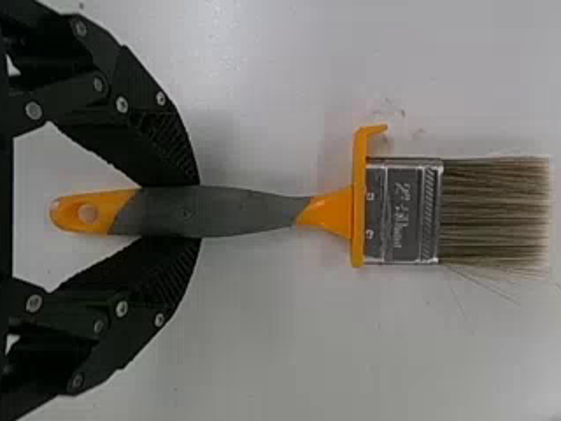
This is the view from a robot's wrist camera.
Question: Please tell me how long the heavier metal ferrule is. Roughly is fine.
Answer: Roughly 0.05 m.

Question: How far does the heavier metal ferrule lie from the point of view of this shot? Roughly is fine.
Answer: Roughly 0.17 m.

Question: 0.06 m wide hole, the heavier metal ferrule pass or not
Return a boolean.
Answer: True

